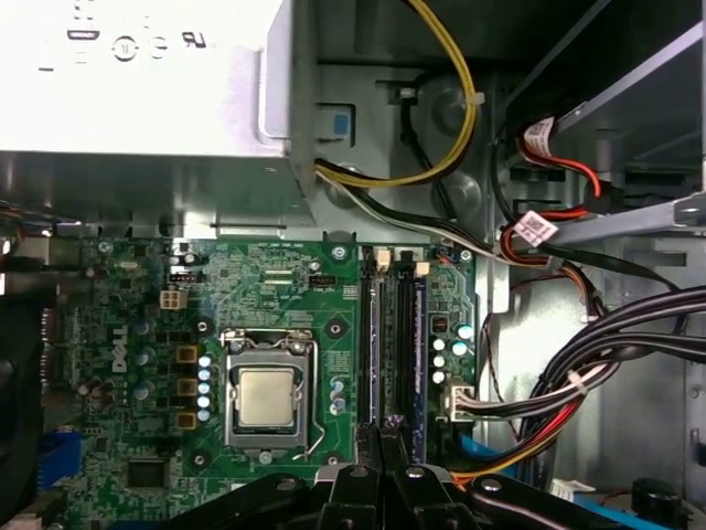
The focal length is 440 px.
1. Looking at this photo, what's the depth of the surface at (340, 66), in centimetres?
26.3 cm
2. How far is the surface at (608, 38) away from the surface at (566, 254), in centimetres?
8.4 cm
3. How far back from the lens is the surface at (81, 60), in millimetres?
107 mm
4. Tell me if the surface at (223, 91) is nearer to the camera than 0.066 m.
no
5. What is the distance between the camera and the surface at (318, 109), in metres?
0.249 m
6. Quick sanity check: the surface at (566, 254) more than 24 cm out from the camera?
no
